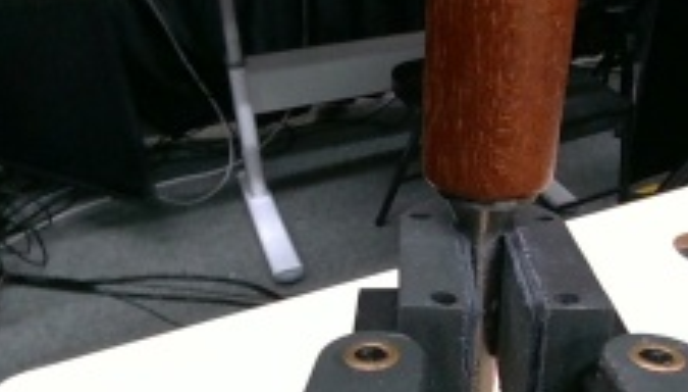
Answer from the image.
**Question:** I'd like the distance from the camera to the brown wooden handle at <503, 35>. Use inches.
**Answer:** About 3.5 in

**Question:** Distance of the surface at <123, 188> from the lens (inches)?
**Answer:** About 73.1 in

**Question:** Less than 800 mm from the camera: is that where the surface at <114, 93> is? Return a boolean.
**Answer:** False

